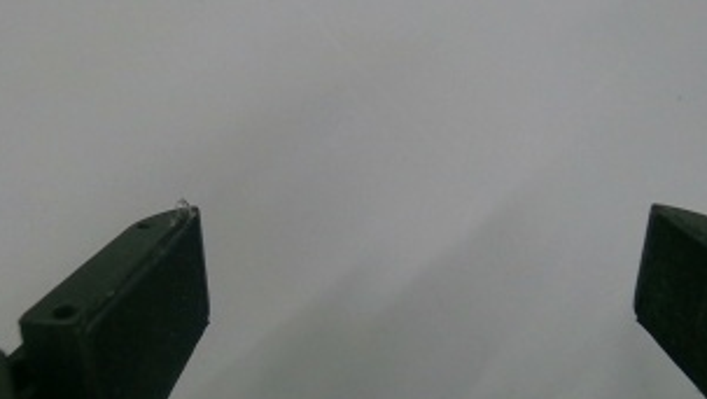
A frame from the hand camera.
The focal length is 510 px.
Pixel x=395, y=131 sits 16.2 cm from the camera.
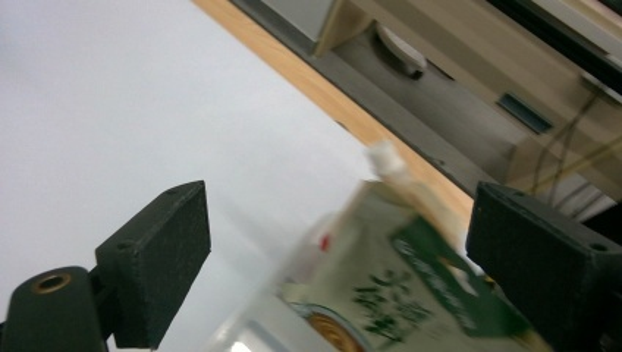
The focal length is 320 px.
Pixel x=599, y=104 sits 108.9 cm from the camera.
